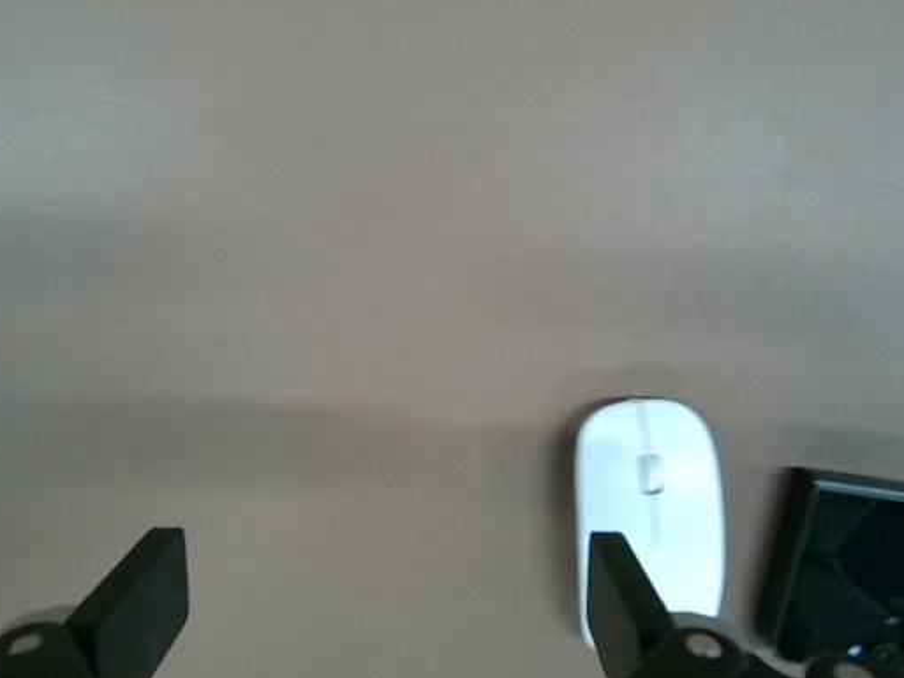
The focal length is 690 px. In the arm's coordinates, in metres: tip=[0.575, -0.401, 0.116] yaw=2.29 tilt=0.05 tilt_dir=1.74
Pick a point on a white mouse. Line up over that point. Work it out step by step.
White mouse: pixel (645, 462)
Where the gripper would land: (394, 431)
Error right in the image ≈ 0.098 m
Error up in the image ≈ -0.010 m
Image right, in the arm's axes = (cos(yaw), sin(yaw)) = (cos(2.29), sin(2.29)) = (-0.659, 0.752)
Image up, in the arm's axes = (-sin(yaw), cos(yaw)) = (-0.752, -0.659)
Move = error right · image right + error up · image up = 0.098 · (-0.659, 0.752) + (-0.010) · (-0.752, -0.659) = (-0.057, 0.080) m
New position = tip + move = (0.575, -0.401) + (-0.057, 0.080) = (0.518, -0.321) m
Distance to move = √((-0.057)² + 0.080²) = 0.098 m
Lined up before moving (within 0.02 m)? 0.098 ≥ 0.02, so no
